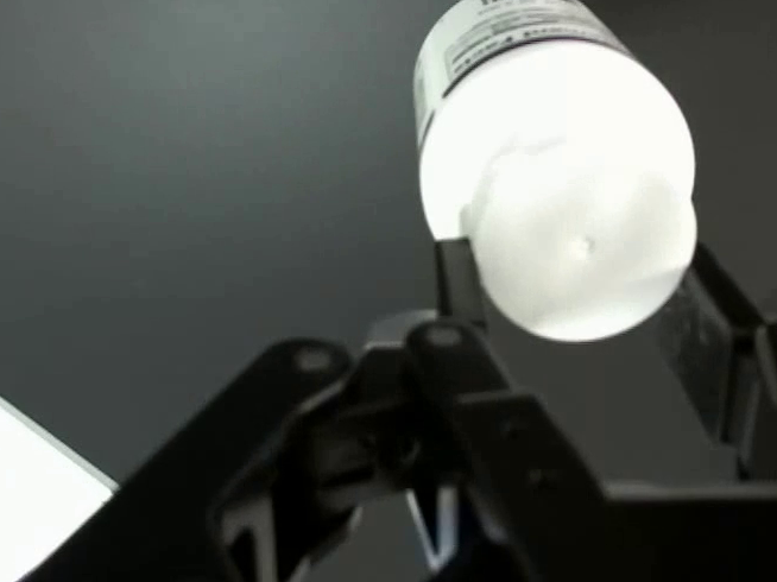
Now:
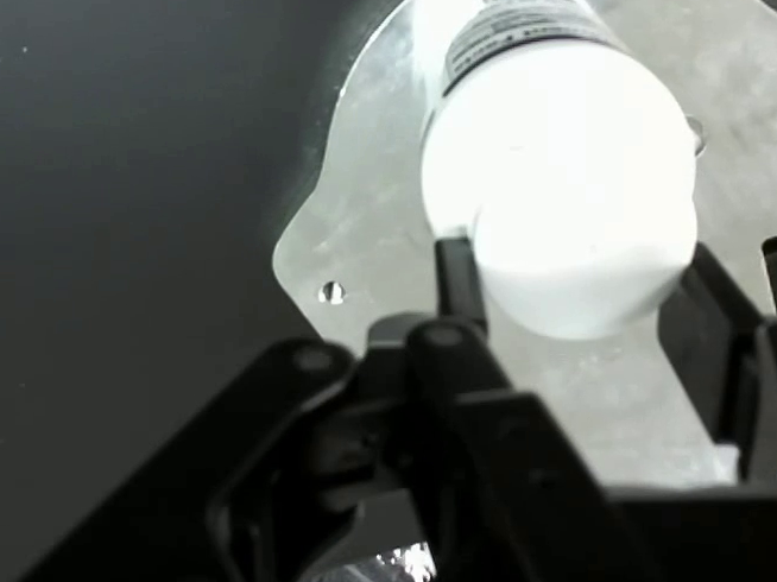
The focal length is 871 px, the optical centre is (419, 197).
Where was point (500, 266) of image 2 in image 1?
moved
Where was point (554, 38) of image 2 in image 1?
moved
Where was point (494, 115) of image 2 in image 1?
moved
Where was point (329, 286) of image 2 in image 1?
out of view
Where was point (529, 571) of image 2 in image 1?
on the gripper
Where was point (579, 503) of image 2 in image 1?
on the gripper
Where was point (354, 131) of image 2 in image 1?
out of view
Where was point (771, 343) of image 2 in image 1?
on the gripper
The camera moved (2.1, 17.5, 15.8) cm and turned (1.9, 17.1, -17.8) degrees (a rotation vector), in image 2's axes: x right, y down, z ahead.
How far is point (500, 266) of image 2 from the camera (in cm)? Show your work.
Match in image 1: it moved, so can't triangulate
Depth by eye ≈ 16.4 cm
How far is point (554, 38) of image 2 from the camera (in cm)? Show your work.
Match in image 1: it moved, so can't triangulate
Depth by eye ≈ 17.7 cm
